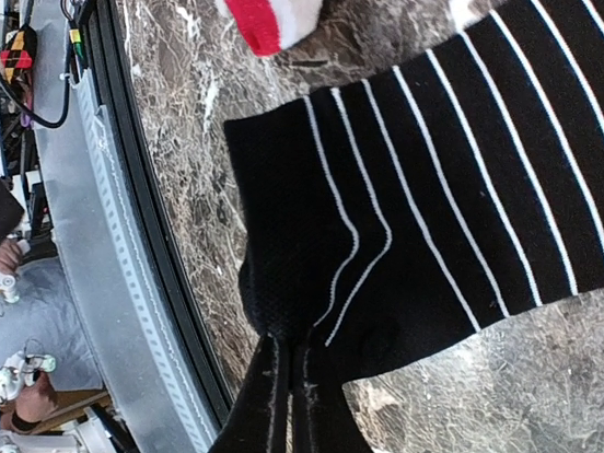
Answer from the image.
Let me know the depth of the surface at x=434, y=166. No need to be exact. Spell it out.
Answer: ten centimetres
Is the surface at x=306, y=89 or is the surface at x=449, y=119 the farther one from the camera?
Answer: the surface at x=306, y=89
Depth-wise, how much farther is the surface at x=200, y=58 than the surface at x=548, y=204? No need to be exact. Spell it out.
Answer: nine centimetres
Quick one: the surface at x=94, y=299 nearer the lens than the surface at x=161, y=368?
Answer: no
